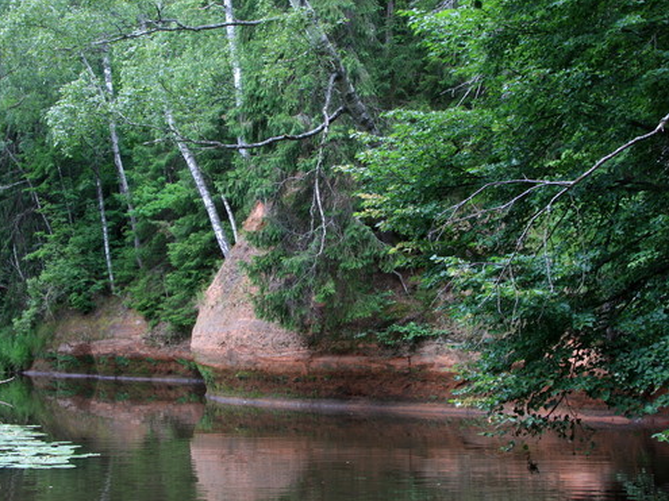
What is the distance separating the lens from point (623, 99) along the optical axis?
724cm

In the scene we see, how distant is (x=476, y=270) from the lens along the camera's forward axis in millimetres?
7431

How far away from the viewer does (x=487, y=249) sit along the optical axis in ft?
28.0

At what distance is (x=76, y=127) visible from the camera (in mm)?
16156

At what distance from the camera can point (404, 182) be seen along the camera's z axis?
8.48 m

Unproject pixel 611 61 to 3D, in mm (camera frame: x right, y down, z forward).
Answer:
(2461, -1680, 7240)

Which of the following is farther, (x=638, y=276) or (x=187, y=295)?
(x=187, y=295)

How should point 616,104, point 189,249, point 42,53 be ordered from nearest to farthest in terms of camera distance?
1. point 616,104
2. point 42,53
3. point 189,249

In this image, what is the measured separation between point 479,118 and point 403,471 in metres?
3.94

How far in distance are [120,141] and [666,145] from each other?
22676mm

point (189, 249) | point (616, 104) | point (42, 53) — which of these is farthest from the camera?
point (189, 249)

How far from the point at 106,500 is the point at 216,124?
52.1 feet

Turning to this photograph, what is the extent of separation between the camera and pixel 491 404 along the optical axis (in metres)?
8.06

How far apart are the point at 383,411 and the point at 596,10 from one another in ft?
35.4

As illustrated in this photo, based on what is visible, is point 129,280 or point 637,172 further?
point 129,280

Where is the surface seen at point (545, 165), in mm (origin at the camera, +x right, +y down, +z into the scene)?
(2088, -843, 8078)

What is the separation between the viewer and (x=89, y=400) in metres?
19.4

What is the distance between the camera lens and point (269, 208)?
1773cm

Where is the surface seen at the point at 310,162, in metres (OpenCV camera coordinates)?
(-0.47, -1.70, 15.84)

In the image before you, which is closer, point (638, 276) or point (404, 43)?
point (638, 276)

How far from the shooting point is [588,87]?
24.1 feet

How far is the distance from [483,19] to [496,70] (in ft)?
1.86

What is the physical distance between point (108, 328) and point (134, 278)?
186 centimetres
